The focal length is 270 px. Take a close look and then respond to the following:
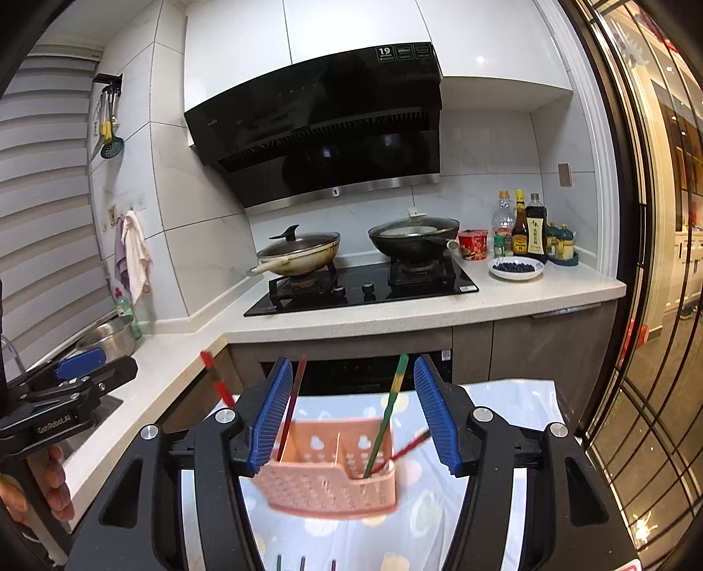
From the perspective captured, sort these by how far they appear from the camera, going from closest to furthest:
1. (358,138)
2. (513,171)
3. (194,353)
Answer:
(194,353)
(358,138)
(513,171)

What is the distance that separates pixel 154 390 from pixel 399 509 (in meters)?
0.590

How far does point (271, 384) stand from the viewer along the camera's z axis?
98 millimetres

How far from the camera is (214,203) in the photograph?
0.962 m

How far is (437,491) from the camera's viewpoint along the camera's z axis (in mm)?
287

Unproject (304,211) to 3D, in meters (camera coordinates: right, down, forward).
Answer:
(-0.222, -0.383, 1.191)

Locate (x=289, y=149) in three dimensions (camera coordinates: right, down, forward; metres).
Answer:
(-0.244, -0.560, 0.917)

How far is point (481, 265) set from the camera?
0.948 metres

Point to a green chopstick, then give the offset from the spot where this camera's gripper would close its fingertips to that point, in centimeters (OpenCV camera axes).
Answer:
(389, 408), offset (3.7, 8.2, 13.9)

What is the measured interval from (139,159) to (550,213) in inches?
65.33

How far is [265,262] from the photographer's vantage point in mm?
893

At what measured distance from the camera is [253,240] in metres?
1.274

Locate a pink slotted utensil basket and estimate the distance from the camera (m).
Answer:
(324, 478), 0.232 m

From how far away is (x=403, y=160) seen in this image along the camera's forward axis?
961 mm

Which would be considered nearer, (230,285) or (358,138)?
(358,138)

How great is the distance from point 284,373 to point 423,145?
3.380 ft

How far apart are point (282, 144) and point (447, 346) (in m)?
0.883

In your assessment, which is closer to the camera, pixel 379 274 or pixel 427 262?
pixel 427 262

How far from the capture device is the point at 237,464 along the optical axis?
2.44 inches
